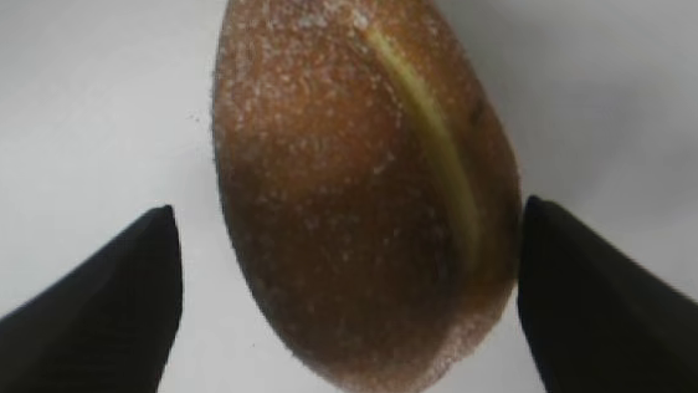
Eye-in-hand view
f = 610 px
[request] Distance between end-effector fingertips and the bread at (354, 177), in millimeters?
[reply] 16
